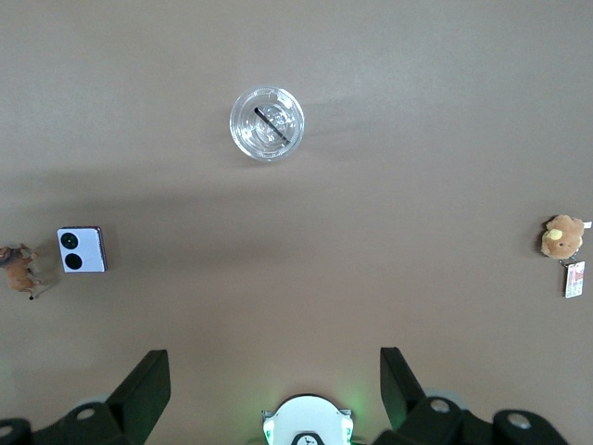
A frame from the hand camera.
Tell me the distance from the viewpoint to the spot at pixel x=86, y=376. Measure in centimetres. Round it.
Approximately 73 centimetres
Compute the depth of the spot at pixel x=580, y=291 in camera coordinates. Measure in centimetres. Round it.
Approximately 67 centimetres
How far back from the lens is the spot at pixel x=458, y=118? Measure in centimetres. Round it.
Approximately 60 centimetres
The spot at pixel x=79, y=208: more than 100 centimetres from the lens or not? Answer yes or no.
No
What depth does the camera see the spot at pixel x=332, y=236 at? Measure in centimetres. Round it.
Approximately 65 centimetres
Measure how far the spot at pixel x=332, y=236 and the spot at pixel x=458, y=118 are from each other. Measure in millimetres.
Approximately 294 millimetres
